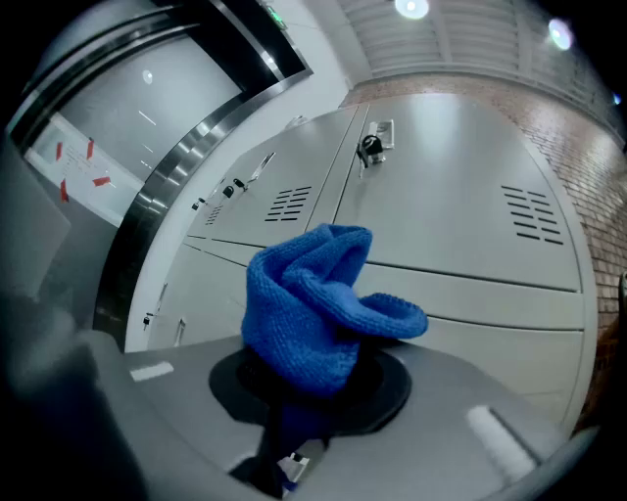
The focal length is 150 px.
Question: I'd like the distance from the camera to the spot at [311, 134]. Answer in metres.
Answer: It's about 0.308 m away.

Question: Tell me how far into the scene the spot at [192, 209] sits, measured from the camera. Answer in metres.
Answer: I'd say 0.505 m.

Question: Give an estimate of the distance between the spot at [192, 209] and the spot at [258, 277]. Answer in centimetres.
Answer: approx 67.6 cm

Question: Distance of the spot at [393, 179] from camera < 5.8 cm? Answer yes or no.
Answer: No.

